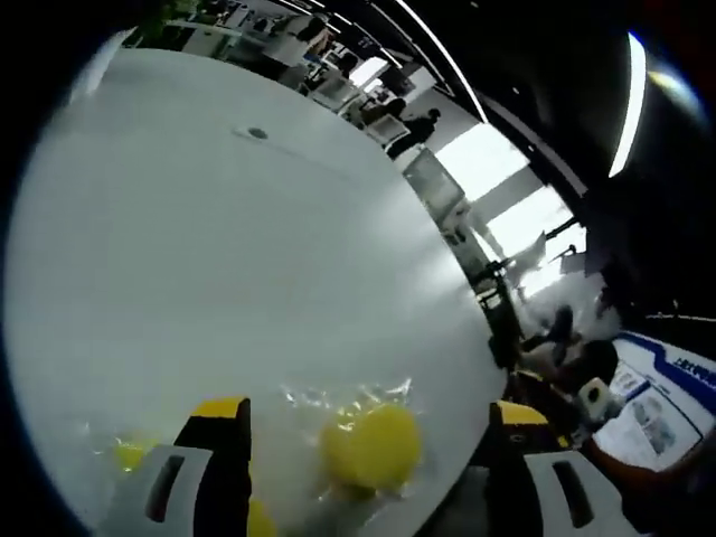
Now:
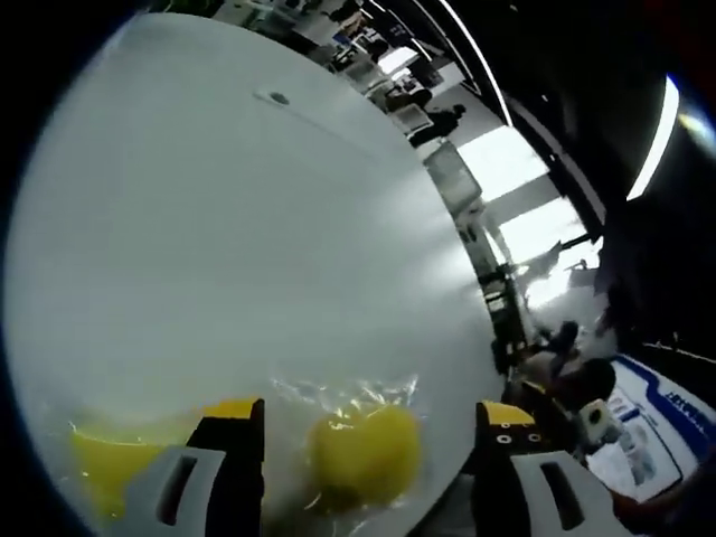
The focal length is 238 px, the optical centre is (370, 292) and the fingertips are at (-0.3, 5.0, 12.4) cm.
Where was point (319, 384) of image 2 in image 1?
[321, 390]
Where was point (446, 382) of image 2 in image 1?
[444, 380]
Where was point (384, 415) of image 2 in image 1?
[381, 414]
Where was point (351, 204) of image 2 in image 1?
[336, 226]
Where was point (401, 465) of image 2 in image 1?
[404, 459]
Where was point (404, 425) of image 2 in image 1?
[402, 422]
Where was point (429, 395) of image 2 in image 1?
[425, 394]
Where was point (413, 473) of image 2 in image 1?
[417, 466]
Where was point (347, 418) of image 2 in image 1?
[350, 418]
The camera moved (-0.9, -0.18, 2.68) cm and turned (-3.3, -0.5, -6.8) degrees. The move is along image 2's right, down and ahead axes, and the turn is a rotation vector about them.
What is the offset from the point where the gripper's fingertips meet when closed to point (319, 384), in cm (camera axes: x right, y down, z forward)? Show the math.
Same point in image 1: (321, 390)
Lens distortion: small
Without the rotation = (321, 390) rotated by (3.3, 0.5, 6.8) degrees = (314, 368)
Parallax in y = 368 - 384 = -16 px
Pixels from centre = 368 - 292 = 76 px
Depth = (focal length × move down - pixels from centre × move ahead) / parallax = (238 × (-0.18) - 76 × 2.68) / (-16) = (-42.84 - 203.68) / (-16) = -246.52 / (-16) = 15.4 cm
Right of the camera ≈ -3.6 cm
Down from the camera ≈ 6.4 cm
Offset = (right, down, depth) - fingertips = (-3.6, 6.4, 15.4) - (-0.3, 5.0, 12.4) = (-3.3, 1.4, 3.0) cm
Between the fingers? no
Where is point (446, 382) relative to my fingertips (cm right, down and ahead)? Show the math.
Same point in image 1: (444, 380)
Lens distortion: too large to triangulate
Depth by eye ≈ 31.2 cm
Right of the camera ≈ 11.0 cm
Down from the camera ≈ 12.9 cm
Offset = (right, down, depth) - fingertips = (11.0, 12.9, 31.2) - (-0.3, 5.0, 12.4) = (11.3, 7.9, 18.8) cm
Between the fingers? no
